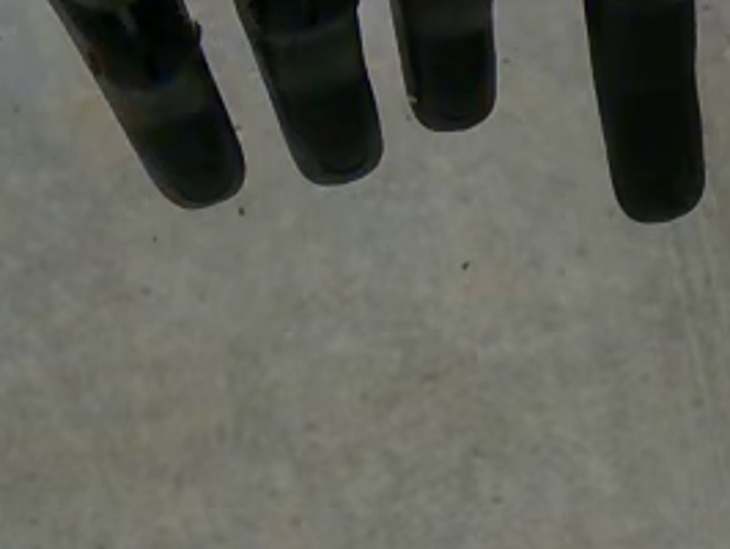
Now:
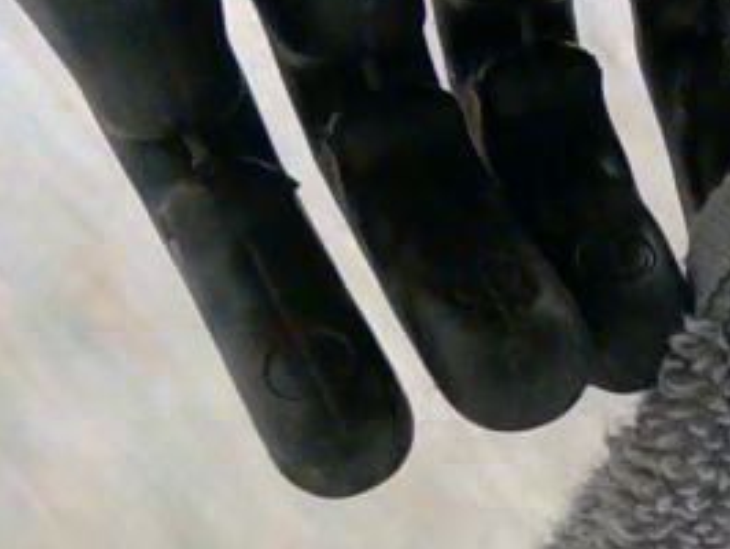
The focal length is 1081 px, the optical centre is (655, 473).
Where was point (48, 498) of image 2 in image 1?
[134, 342]
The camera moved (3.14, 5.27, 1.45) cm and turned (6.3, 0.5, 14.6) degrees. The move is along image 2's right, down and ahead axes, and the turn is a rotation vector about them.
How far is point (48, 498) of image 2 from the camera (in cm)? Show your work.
In image 1: (134, 342)
Lens distortion: small
Corrected for the turn = (134, 342) rotated by (-6.3, -0.5, -14.6) degrees = (121, 597)
Disparity in y = 597 - 498 = 99 px
Pixels from centre = 597 - 473 = 124 px
Depth = (focal length * move down - pixels from centre * move ahead) / disparity = (1081 * 5.27 - 124 * 1.45) / 99 = (5696.87 - 179.8) / 99 = 5517.07 / 99 = 55.7 cm
